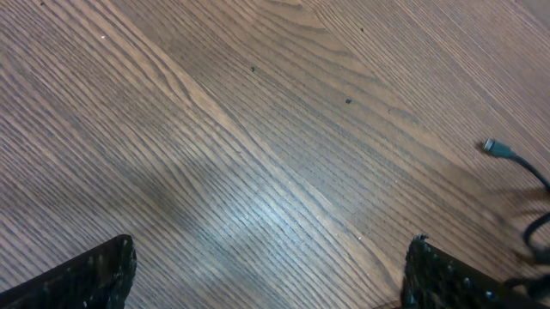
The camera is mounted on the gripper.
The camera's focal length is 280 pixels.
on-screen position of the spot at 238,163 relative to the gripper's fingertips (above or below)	above
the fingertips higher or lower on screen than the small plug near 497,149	lower
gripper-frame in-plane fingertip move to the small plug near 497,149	22 centimetres right, 4 centimetres down
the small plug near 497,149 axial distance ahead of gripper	18 centimetres
